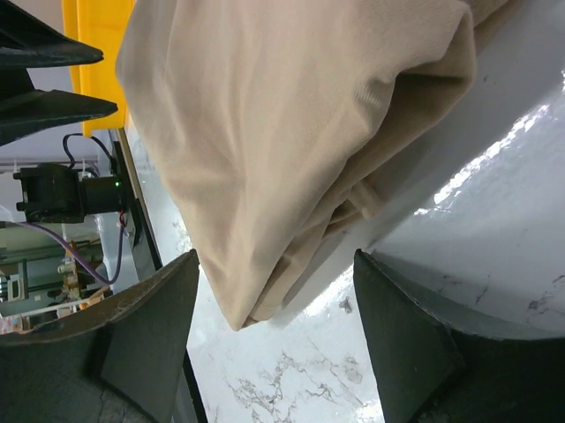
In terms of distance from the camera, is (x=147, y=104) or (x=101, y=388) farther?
(x=147, y=104)

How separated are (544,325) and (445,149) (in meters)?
0.059

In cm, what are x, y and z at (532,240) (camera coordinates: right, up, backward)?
(7.1, -0.8, -9.6)

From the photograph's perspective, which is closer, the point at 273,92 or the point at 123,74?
the point at 273,92

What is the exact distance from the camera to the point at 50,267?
393.9cm

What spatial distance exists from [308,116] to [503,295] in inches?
3.27

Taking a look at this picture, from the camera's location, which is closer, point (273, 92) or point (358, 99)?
point (358, 99)

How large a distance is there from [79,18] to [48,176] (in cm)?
22.8

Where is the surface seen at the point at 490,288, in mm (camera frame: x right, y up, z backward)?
(66, -24, -107)

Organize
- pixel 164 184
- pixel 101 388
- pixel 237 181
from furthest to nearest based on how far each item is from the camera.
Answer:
1. pixel 164 184
2. pixel 237 181
3. pixel 101 388

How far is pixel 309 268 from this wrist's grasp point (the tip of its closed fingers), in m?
0.042

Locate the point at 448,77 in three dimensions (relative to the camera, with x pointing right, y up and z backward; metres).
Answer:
(0.046, 0.037, -0.093)

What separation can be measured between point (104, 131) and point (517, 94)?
760mm

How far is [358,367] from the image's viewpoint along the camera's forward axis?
0.532ft

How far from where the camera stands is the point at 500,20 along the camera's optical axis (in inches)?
3.74

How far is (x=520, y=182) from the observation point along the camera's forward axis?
0.317 feet

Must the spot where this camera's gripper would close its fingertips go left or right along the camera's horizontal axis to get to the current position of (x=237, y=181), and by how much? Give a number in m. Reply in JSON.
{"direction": "left", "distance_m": 0.024}

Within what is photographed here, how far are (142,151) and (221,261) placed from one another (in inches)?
12.98

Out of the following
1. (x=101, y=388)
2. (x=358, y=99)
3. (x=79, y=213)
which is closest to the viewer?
(x=101, y=388)

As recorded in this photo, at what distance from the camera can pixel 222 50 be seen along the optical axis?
0.186 metres

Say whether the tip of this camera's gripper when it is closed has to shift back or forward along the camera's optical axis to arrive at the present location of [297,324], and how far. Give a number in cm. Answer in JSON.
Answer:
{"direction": "forward", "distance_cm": 5.4}

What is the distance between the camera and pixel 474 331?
0.065m

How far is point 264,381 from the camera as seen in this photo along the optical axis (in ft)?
0.813

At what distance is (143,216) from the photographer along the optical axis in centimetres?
51.8

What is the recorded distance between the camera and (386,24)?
80mm

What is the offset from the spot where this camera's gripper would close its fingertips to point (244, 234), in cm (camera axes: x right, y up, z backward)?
(-1.8, 0.8, -3.9)

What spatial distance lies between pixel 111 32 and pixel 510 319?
524mm
